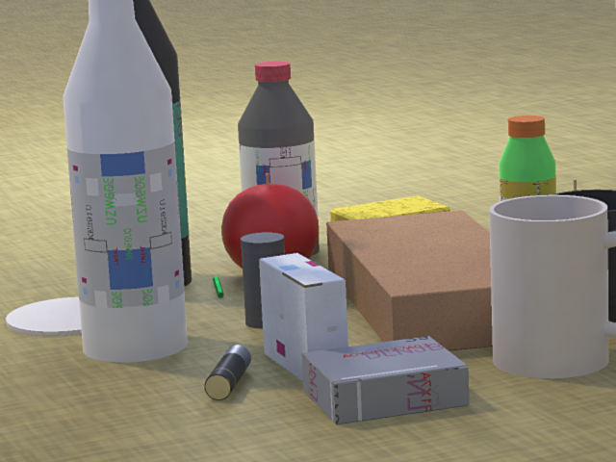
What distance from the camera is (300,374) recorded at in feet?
4.090

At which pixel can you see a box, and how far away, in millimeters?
(300, 309), 1230 millimeters

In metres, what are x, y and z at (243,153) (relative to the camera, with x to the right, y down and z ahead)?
(-0.055, -0.065, 1.563)

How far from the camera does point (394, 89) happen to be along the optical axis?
95.32 inches

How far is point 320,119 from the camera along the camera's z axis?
222.3cm

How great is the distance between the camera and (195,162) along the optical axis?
200.4 centimetres

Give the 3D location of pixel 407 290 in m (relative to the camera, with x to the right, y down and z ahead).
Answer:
(0.070, 0.041, 1.294)

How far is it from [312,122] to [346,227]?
0.122 metres

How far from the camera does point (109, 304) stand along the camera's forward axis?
1299 mm

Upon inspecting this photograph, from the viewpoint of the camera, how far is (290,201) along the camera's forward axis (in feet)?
4.896

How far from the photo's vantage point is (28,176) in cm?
197.1

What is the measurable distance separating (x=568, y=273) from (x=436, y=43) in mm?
1639

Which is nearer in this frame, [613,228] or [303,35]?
[613,228]

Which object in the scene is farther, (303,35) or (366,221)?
(303,35)

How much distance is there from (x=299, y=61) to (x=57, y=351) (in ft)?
4.657

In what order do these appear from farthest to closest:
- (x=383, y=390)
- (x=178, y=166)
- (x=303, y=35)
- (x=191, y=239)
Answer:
(x=303, y=35) > (x=191, y=239) > (x=178, y=166) > (x=383, y=390)

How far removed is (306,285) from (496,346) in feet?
0.457

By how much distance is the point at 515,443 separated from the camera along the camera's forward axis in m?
1.112
